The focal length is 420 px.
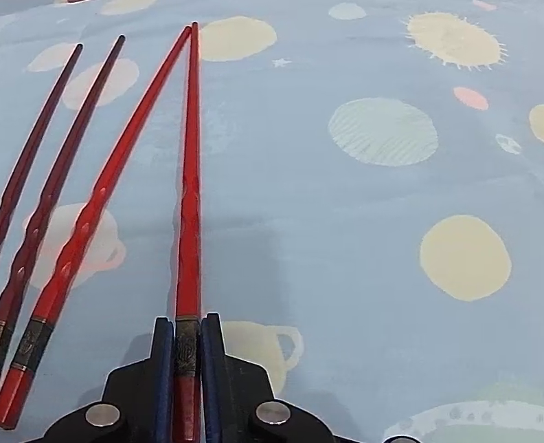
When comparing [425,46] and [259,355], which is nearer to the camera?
[259,355]

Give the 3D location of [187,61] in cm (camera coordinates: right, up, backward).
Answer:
(-4.5, 9.0, -22.5)

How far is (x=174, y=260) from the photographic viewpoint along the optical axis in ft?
0.475

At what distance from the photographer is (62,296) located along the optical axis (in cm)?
13.5

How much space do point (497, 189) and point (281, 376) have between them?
0.114 m

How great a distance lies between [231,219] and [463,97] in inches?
5.35

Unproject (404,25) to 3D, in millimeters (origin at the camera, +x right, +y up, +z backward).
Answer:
(89, 122, -243)

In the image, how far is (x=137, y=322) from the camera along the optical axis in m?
0.130

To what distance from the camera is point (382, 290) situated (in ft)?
0.442

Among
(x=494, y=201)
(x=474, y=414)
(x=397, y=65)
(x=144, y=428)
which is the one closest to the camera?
(x=144, y=428)

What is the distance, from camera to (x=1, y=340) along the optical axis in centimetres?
12.1

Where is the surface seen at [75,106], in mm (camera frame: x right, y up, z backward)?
(-105, 64, -207)

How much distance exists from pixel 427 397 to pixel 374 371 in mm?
18

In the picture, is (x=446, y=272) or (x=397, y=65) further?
(x=397, y=65)

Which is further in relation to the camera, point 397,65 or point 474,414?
point 397,65

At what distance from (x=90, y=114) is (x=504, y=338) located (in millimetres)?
208

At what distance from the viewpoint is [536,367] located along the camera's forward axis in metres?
0.113

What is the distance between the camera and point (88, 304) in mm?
134

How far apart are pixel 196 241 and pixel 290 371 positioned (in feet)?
0.184

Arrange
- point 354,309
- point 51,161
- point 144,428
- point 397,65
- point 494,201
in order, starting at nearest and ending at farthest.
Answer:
point 144,428 < point 354,309 < point 494,201 < point 51,161 < point 397,65

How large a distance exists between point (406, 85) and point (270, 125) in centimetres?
7.6

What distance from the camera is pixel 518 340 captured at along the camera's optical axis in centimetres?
12.0

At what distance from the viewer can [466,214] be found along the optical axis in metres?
0.151
